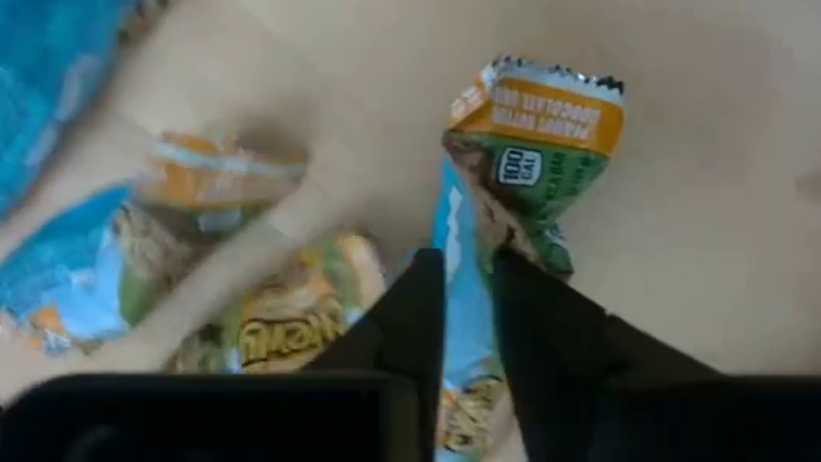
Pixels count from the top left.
Side of the gold-and-green wrapped bar at (539,140) with respect to the end effector: left or right? right
Check the wrist cam and decide if the hand goes up or down to aim at the gold-and-green wrapped bar at (539,140). up
